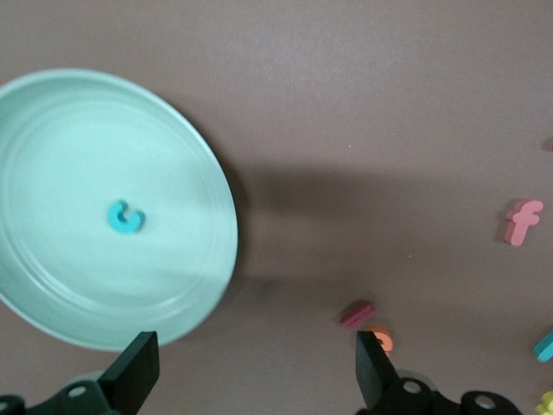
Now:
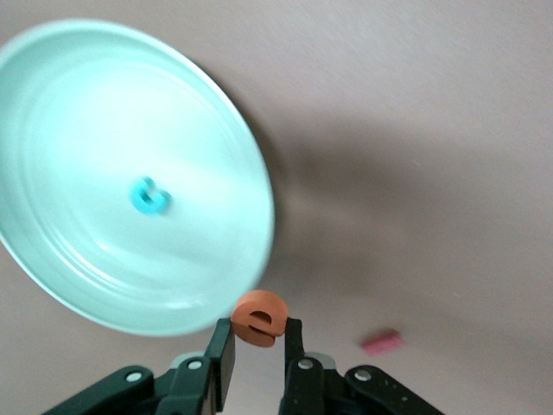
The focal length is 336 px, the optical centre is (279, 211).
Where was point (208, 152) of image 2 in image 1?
[174, 169]
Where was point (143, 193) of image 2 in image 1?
[118, 213]
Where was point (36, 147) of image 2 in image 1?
[13, 182]
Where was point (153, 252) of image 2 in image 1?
[130, 270]
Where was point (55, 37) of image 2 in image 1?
[31, 81]
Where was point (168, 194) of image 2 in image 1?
[142, 213]
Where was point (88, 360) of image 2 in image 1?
hidden
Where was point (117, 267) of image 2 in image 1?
[97, 289]
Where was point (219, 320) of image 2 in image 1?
on the gripper
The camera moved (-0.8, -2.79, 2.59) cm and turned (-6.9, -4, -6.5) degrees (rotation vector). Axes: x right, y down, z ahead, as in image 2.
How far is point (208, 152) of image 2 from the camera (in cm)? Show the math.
Same point in image 1: (174, 169)
Lens distortion: small
Without the rotation = (174, 169) rotated by (6.9, 4, 6.5) degrees = (205, 118)
Shift in y = 118 - 152 = -34 px
Pixels from centre = 118 - 211 = -93 px
Depth = (focal length * move down - pixels from centre * move ahead) / shift = (336 * (-2.79) - (-93) * 2.59) / (-34) = (-937.44 - (-240.87)) / (-34) = -696.57 / (-34) = 20.5 cm
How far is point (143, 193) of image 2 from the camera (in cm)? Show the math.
Same point in image 1: (118, 213)
Lens distortion: small
Without the rotation = (118, 213) rotated by (6.9, 4, 6.5) degrees = (148, 156)
Shift in y = 156 - 193 = -37 px
Pixels from centre = 156 - 211 = -55 px
Depth = (focal length * move down - pixels from centre * move ahead) / shift = (336 * (-2.79) - (-55) * 2.59) / (-37) = (-937.44 - (-142.45)) / (-37) = -794.99 / (-37) = 21.5 cm
